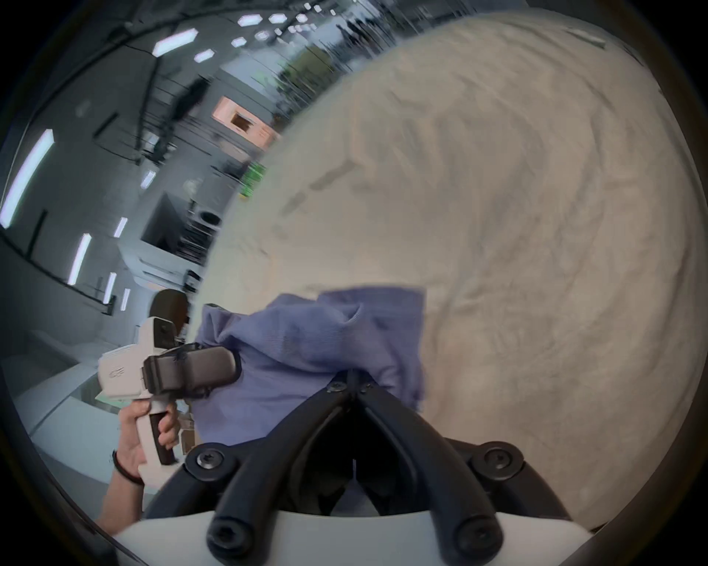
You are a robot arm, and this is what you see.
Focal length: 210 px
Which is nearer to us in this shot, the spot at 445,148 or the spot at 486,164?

the spot at 486,164

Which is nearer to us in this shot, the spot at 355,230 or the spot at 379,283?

the spot at 379,283

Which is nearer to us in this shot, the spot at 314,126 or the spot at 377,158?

the spot at 377,158

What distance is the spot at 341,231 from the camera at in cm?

~22 centimeters

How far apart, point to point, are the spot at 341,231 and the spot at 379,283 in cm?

~9 centimeters

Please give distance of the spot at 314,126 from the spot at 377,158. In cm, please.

~39 centimeters

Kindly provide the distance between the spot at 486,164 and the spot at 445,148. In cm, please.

~5 centimeters

